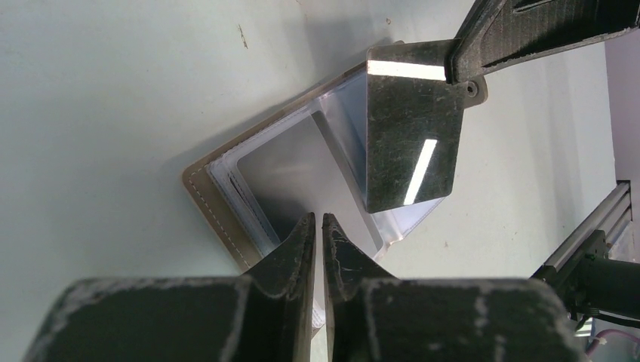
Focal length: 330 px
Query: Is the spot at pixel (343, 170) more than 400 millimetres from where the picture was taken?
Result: No.
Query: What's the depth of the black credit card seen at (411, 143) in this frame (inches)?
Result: Approximately 6.5 inches.
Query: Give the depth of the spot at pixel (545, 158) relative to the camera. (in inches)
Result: Approximately 14.3 inches.
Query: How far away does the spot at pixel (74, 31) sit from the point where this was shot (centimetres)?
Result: Approximately 11.1 centimetres.
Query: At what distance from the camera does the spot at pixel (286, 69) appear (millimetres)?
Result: Approximately 162 millimetres.
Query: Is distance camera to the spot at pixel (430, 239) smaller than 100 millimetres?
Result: No.
